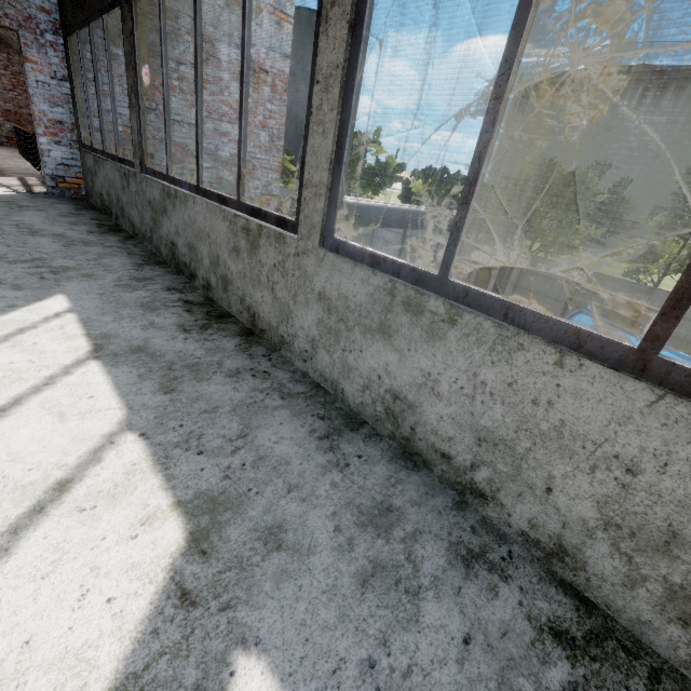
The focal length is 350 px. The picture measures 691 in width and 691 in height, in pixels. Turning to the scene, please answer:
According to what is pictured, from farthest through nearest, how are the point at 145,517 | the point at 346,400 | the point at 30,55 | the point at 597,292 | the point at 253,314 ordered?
the point at 597,292 > the point at 30,55 > the point at 253,314 > the point at 346,400 > the point at 145,517

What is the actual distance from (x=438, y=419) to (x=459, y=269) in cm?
2277

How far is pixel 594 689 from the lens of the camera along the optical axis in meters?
1.00

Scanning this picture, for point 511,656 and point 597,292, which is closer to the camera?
point 511,656

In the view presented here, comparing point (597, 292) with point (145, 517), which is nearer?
point (145, 517)

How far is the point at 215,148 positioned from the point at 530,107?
92.2 m

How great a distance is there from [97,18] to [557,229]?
22565 millimetres

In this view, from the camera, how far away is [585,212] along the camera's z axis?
61.7 ft

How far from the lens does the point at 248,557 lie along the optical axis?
1.16 meters

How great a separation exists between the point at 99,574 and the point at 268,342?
1665 mm

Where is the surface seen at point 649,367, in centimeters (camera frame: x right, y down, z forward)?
(89, 7, 101)

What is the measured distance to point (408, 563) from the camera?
4.06 ft

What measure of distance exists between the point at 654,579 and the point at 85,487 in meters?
1.95

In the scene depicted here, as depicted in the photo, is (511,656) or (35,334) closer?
(511,656)

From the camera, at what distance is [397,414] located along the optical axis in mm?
1739

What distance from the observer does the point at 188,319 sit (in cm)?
266

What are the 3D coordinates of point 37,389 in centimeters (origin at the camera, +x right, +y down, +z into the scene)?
(-151, 21, 170)

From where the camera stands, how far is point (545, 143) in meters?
71.0

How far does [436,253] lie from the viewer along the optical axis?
23.5 metres

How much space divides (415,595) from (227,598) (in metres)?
0.60

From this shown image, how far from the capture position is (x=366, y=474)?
157 centimetres

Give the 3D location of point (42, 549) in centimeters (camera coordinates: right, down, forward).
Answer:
(-94, 63, 107)

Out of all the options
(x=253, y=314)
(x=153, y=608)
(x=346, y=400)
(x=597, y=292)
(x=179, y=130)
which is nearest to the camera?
(x=153, y=608)
